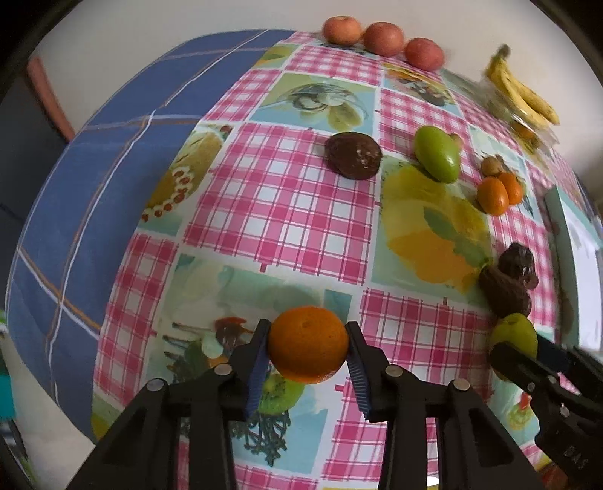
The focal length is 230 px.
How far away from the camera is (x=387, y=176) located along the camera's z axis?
16.5 cm

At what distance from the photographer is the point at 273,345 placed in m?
0.100

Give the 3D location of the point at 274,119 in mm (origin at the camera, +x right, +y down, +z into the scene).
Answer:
(-28, -133, 180)

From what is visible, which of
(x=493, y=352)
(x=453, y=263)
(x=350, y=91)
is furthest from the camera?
(x=350, y=91)

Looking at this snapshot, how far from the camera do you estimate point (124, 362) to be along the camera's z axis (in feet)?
0.359

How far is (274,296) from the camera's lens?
0.434 ft

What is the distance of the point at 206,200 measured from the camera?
0.491 feet

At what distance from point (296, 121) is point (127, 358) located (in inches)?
9.14

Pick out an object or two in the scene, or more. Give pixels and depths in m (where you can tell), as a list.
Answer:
- orange [308,343]: 0.095 m
- blue checked cloth [94,158]

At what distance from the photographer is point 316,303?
132mm

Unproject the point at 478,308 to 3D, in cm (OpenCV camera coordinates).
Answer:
(13.0, 3.3, 13.6)

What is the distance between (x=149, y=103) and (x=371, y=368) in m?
0.364

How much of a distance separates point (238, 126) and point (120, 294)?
0.559 ft

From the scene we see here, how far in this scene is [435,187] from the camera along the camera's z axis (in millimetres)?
166

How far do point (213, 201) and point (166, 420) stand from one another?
0.138 meters

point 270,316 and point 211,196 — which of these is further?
point 211,196

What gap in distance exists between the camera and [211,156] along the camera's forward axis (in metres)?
0.163

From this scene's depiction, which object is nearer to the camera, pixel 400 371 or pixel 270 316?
pixel 400 371
